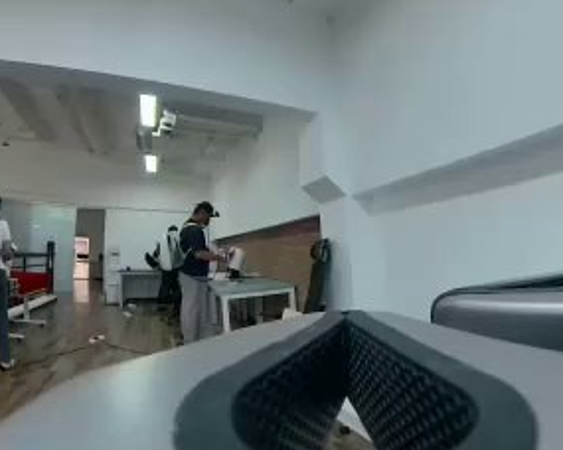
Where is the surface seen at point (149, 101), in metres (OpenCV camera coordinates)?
(-1.804, -1.559, 3.675)

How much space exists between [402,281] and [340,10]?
2368 millimetres

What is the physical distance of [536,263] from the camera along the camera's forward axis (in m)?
1.053

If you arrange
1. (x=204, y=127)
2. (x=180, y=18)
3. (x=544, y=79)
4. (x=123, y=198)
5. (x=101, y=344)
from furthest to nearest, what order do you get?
(x=123, y=198) > (x=204, y=127) > (x=101, y=344) > (x=180, y=18) > (x=544, y=79)

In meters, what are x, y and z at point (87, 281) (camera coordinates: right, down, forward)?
(-4.577, 1.432, 6.796)

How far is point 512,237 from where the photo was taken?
1.163m

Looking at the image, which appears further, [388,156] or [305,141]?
[305,141]

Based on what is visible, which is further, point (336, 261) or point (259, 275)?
point (259, 275)

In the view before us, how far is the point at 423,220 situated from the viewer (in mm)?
1700

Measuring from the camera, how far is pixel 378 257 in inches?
83.63

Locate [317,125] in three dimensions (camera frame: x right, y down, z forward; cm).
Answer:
(26.8, -78.7, 225.1)

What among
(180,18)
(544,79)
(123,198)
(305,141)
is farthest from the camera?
(123,198)

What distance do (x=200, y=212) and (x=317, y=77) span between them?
2464 millimetres

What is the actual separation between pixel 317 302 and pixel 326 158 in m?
1.060

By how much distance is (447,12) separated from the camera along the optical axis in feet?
3.910

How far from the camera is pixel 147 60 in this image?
5.839 ft

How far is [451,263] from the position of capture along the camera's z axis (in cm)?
151.6

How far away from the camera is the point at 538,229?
103.7 cm

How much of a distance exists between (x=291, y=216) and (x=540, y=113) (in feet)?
8.820

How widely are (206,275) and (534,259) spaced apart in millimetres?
3356

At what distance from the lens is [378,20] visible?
174.2cm

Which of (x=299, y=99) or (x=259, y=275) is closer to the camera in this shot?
(x=299, y=99)

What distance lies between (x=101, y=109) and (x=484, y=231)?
5976 mm
